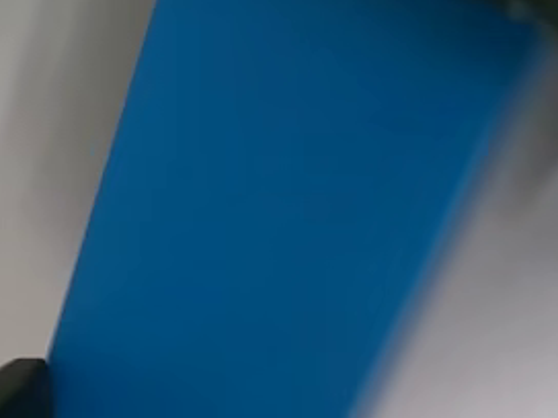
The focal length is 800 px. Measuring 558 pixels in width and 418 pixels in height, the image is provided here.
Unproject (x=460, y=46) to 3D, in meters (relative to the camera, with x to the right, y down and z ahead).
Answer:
(0.021, -0.019, 0.094)

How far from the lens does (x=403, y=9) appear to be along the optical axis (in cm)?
9.4

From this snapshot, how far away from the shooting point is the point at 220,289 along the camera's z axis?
10.2 centimetres

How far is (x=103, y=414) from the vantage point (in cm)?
10.7

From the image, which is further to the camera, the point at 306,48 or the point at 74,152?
the point at 74,152

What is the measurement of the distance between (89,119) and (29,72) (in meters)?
0.01

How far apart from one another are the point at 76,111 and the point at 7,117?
0.01 metres

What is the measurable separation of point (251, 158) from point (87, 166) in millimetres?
65

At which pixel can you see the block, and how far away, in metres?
[277, 275], 0.100 metres

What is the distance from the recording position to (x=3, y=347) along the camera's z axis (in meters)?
0.17

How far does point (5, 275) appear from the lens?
163 millimetres

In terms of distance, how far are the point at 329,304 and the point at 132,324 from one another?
0.03 metres

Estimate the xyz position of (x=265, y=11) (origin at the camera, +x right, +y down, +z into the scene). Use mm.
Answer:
(-2, -23, 97)

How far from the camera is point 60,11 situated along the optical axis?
5.71 inches

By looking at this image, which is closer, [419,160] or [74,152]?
[419,160]

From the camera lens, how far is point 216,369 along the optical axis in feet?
0.34

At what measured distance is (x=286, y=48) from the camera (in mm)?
97
